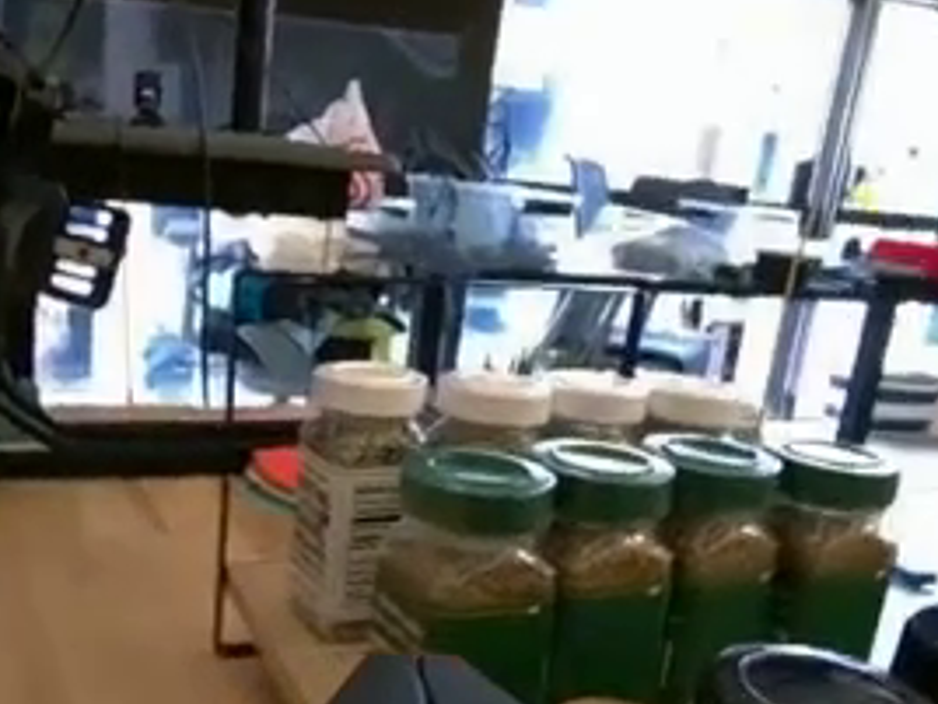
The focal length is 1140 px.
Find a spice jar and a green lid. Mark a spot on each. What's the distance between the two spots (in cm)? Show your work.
Spice jar: at (607, 551), depth ~ 34.1 cm
Green lid: at (474, 488), depth ~ 32.1 cm
Difference in the image plane ~ 4.7 cm
Depth difference = 34.1 - 32.1 = 2.0 cm
Total distance = sqrt(difference in the image plane**2 + depth difference**2) = sqrt(4.7**2 + 2.0**2) = 5.1 cm
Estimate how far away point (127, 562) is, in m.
0.638
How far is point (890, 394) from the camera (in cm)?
411.1
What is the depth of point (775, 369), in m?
3.840
